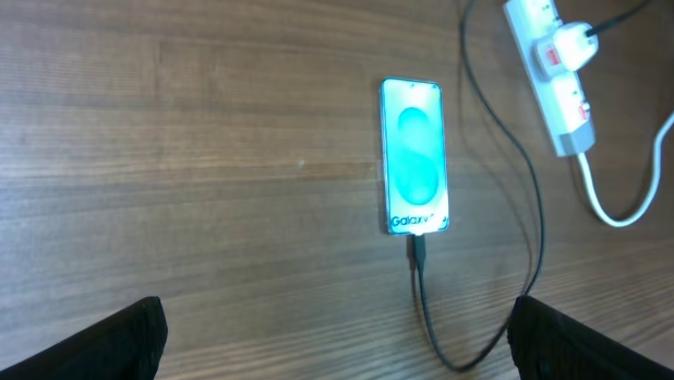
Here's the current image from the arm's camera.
Measured in 3D, the distance from pixel <410, 57> to pixel <476, 322> is 28 centimeters.
The scene depth at pixel <365, 22> is 33 centimeters.
Going straight from pixel <512, 286> to pixel <365, 22> covers 32 centimeters.
Pixel <525, 132> and pixel <283, 269> are 33 centimeters apart.
In the comparison between pixel <525, 132> and pixel <296, 128>, the closer to the camera is pixel <296, 128>.
Pixel <512, 286> sits 40 centimeters from the camera.
The z-distance from the camera to pixel <476, 322> is 37 centimeters.
The camera is separated from pixel <283, 269> by 28 centimeters.
